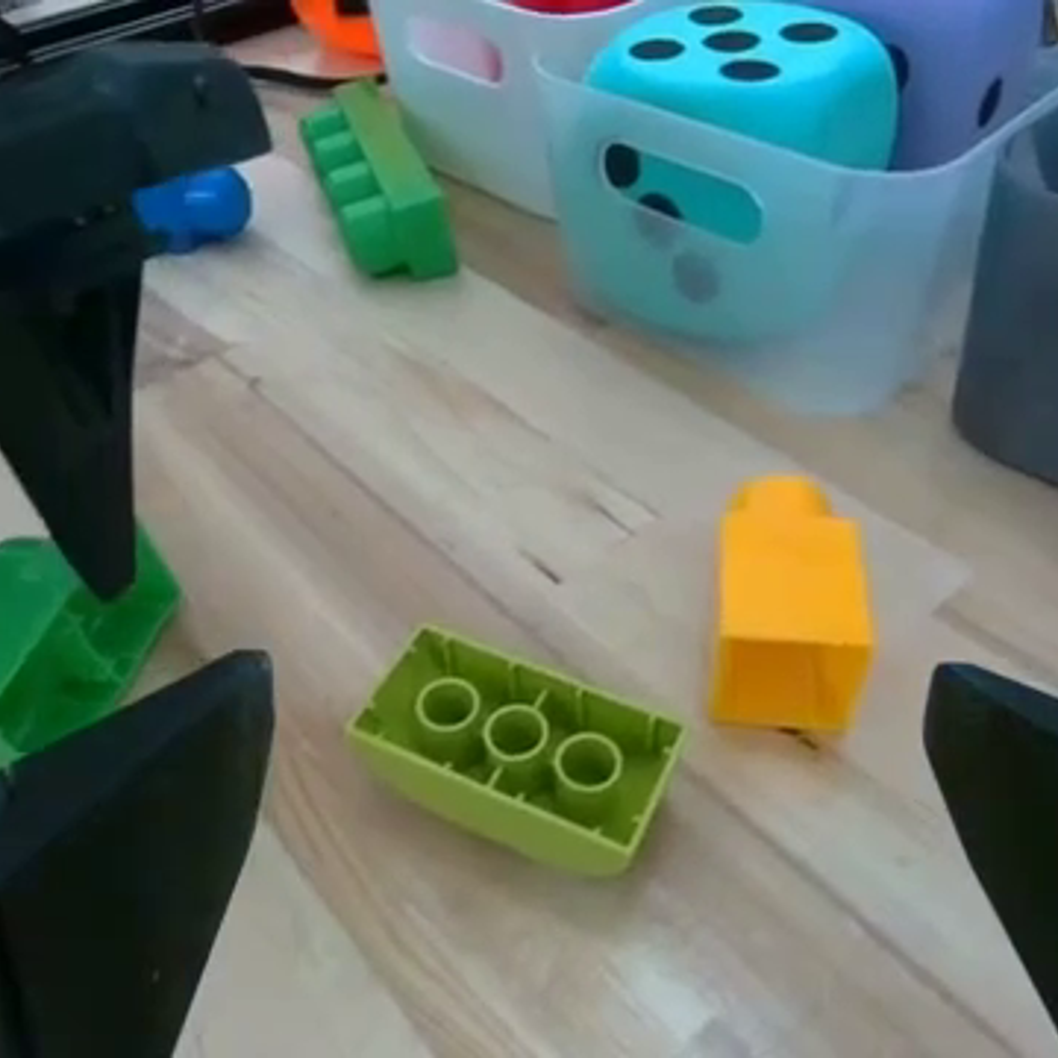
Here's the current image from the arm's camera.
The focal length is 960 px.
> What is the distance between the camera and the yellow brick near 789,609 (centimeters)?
Roughly 20.3cm from the viewpoint.
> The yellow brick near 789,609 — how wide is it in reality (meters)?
0.032m, roughly.
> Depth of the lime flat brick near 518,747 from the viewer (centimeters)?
20.2cm, roughly.
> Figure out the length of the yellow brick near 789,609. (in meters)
Somewhere around 0.062m.
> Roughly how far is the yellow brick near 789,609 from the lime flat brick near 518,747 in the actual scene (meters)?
I get 0.064m.
